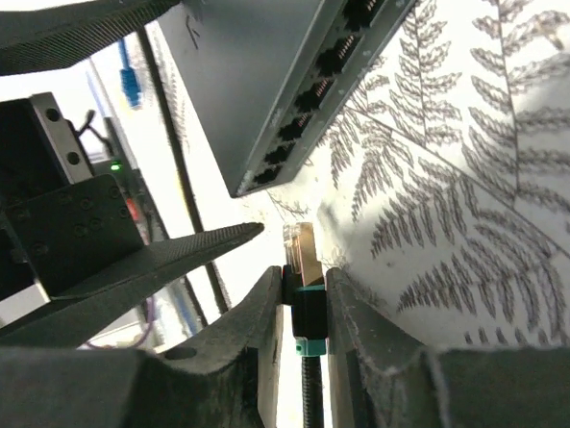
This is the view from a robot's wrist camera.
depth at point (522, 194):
77 millimeters
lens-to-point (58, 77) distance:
774 millimeters
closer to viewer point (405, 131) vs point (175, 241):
point (405, 131)
